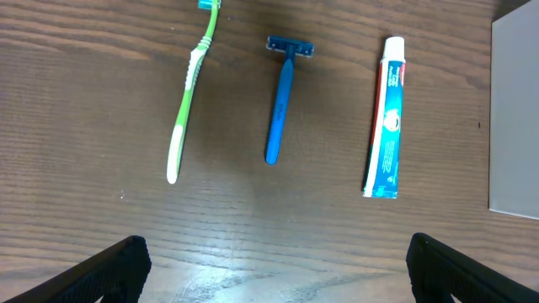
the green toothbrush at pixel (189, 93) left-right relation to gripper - left
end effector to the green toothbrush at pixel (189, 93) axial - 161 millimeters
